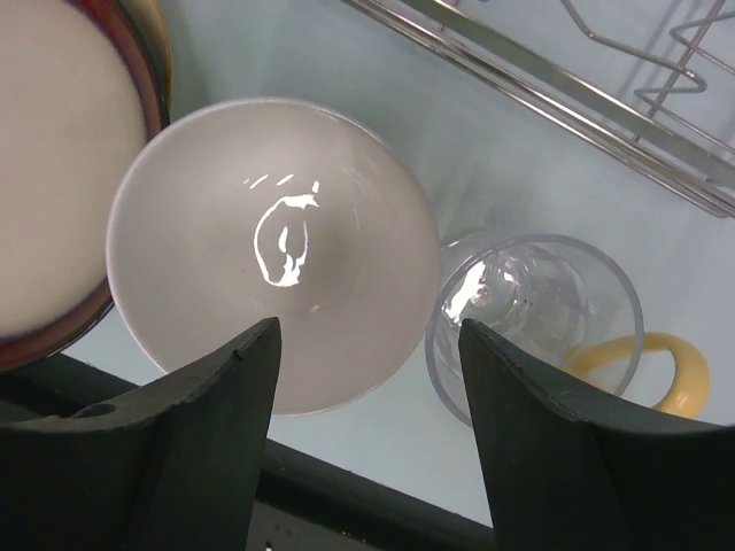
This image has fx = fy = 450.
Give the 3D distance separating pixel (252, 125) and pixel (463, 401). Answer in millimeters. That's roughly 195 millimeters.
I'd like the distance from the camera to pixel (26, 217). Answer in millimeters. The depth is 234 millimeters.
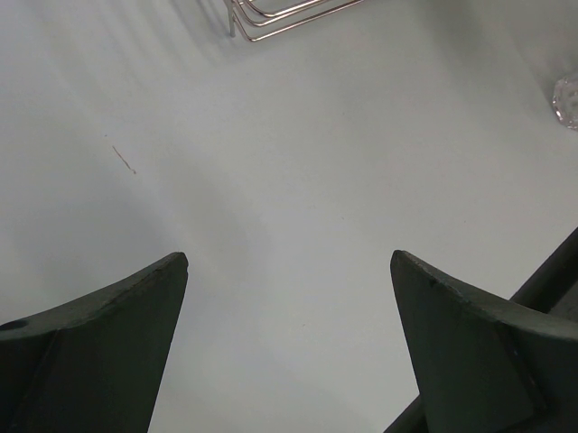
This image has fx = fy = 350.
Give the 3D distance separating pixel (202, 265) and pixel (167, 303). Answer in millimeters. That's roughly 141 millimeters.
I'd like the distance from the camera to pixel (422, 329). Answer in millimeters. The depth is 111 millimeters.
